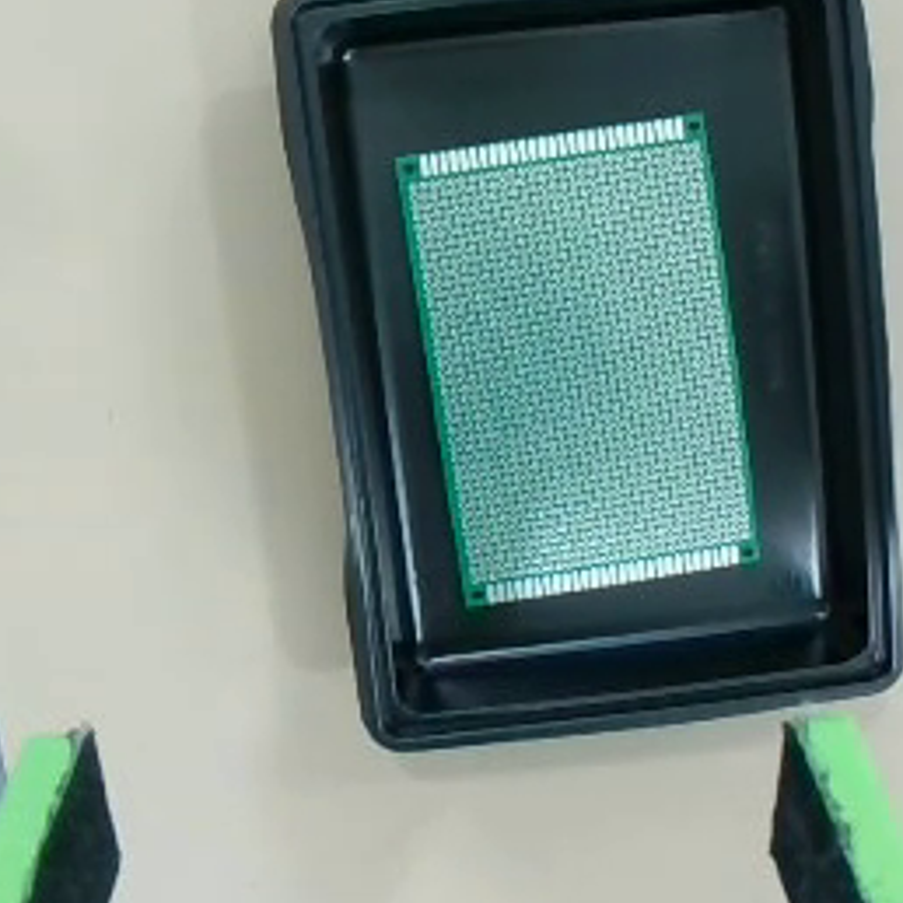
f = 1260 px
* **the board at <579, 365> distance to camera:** 32.4 cm.
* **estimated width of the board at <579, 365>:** 7.9 cm.
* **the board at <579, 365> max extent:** 11.9 cm.
